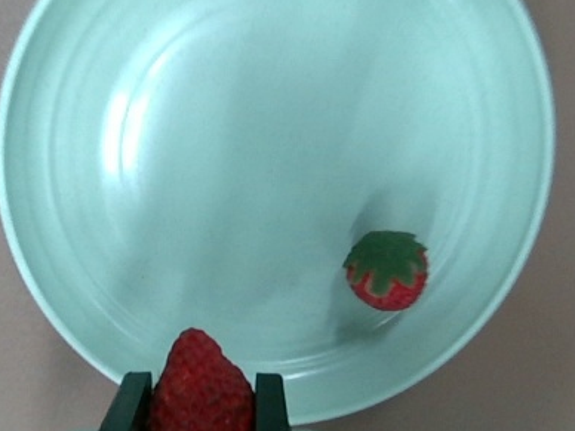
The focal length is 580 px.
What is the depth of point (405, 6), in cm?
21.0
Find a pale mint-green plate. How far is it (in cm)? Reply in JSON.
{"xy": [283, 64], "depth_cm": 21.3}
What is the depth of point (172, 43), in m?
0.21
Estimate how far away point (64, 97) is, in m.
0.20
